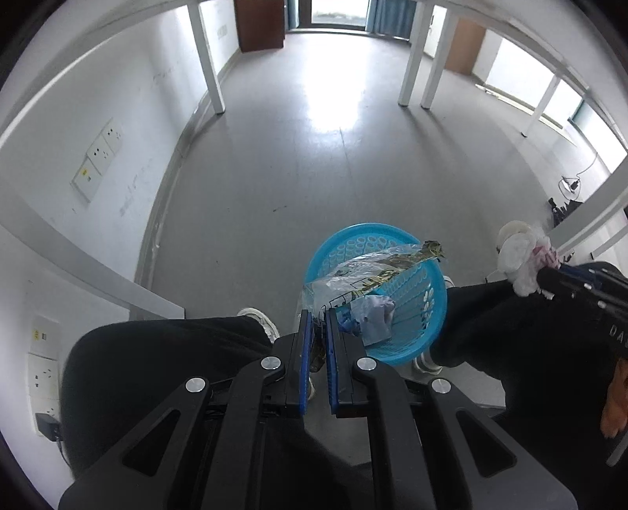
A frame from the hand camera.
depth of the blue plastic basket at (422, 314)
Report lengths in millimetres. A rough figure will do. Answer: 461
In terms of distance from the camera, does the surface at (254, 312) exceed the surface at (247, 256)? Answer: no
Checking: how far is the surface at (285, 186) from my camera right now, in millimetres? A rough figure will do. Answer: 834
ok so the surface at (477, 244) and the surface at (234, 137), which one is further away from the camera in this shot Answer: surface at (234, 137)
